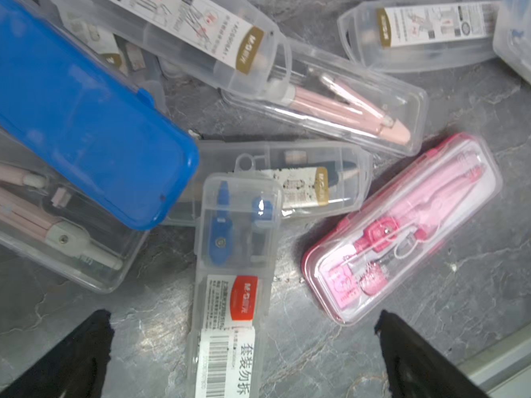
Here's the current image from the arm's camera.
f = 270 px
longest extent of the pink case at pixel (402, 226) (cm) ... 15.8
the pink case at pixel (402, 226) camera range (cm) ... 17.4
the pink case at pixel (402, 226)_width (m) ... 0.053
